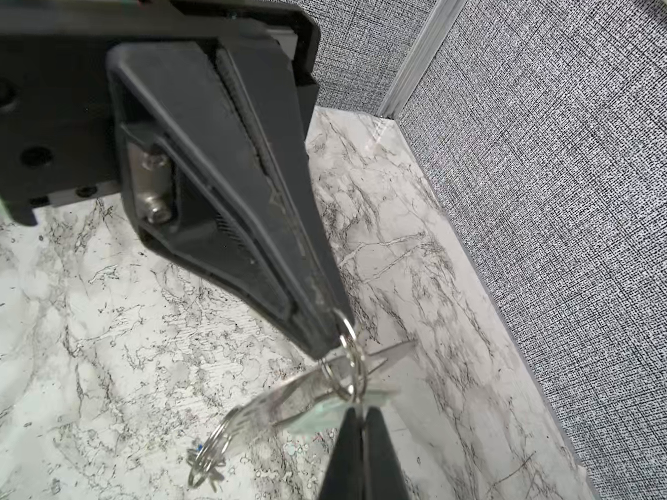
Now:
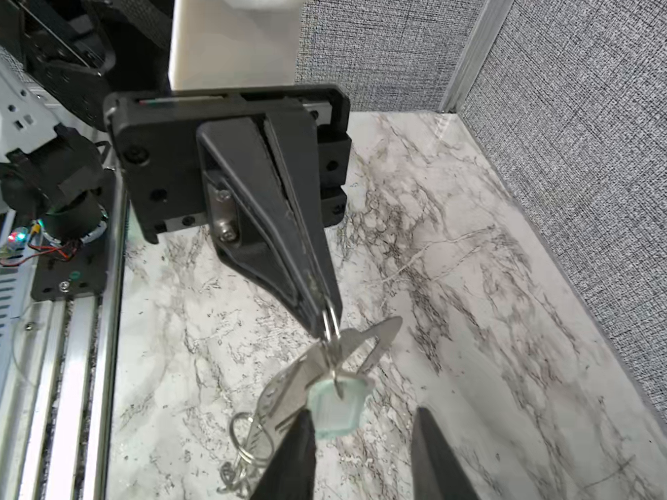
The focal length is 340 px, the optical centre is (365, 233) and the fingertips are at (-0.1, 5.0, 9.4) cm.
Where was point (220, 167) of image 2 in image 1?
[153, 120]
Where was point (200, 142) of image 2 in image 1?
[115, 76]
